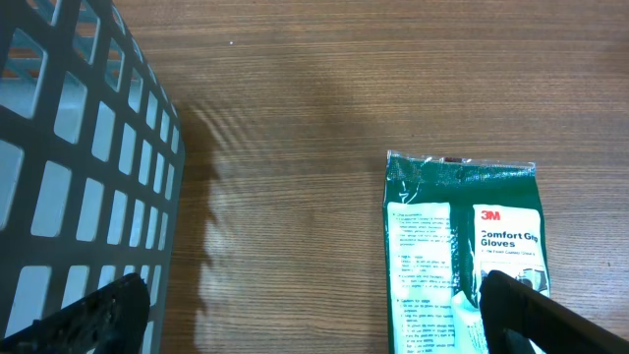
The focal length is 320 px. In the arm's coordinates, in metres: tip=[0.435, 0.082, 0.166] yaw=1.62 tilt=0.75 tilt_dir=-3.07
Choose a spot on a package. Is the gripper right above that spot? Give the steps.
Package: at (462, 206)
Going straight down, the gripper lands at: (318, 279)
Offset right in the image ≈ 0.120 m
Offset up in the image ≈ 0.059 m
Image right, in the arm's axes = (cos(yaw), sin(yaw)) = (cos(1.62), sin(1.62)) = (-0.049, 0.999)
Image up, in the arm's axes = (-sin(yaw), cos(yaw)) = (-0.999, -0.049)
Move = offset right · image right + offset up · image up = 0.120 · (-0.049, 0.999) + 0.059 · (-0.999, -0.049) = (-0.065, 0.117) m
Target = tip + move = (0.435, 0.082) + (-0.065, 0.117) = (0.370, 0.199) m
Length of the move = √((-0.065)² + 0.117²) = 0.134 m
Lined up (within 0.02 m)? 0.134 ≥ 0.02, so no
